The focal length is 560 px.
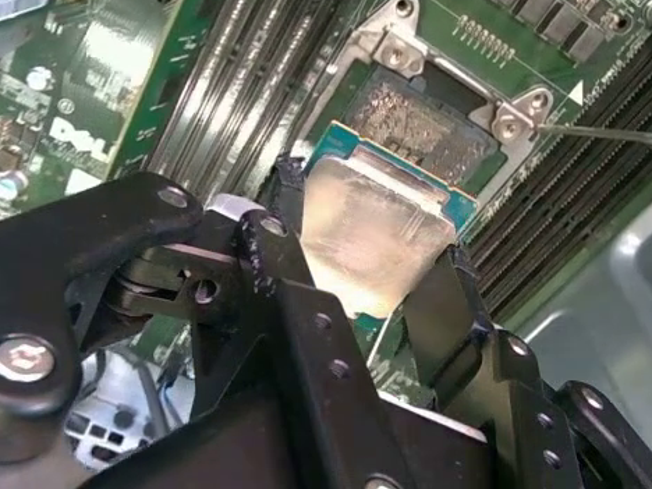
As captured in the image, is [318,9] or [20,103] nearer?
[318,9]

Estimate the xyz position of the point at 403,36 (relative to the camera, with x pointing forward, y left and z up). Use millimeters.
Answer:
(175, -24, 65)

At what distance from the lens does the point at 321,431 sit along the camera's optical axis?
66 millimetres

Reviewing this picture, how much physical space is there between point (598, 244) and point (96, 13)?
199 millimetres

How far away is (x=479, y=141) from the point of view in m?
0.19

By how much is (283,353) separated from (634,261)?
0.580ft

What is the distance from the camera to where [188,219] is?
0.339 feet

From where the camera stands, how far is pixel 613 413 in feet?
0.36

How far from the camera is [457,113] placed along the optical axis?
7.45 inches

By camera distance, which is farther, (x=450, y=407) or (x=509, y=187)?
(x=509, y=187)

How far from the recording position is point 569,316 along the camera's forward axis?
0.726 feet

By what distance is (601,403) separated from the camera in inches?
4.33

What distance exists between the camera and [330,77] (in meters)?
0.19

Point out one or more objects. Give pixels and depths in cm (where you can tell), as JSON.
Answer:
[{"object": "cpu", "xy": [376, 233], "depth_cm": 14.6}, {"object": "thin metal rod", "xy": [638, 140]}]

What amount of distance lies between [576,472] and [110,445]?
0.26 meters

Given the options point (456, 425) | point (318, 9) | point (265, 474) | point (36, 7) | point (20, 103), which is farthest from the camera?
point (20, 103)

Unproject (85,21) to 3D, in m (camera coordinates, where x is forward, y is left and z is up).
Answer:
(0.180, 0.077, 0.072)

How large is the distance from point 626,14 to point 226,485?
0.18m
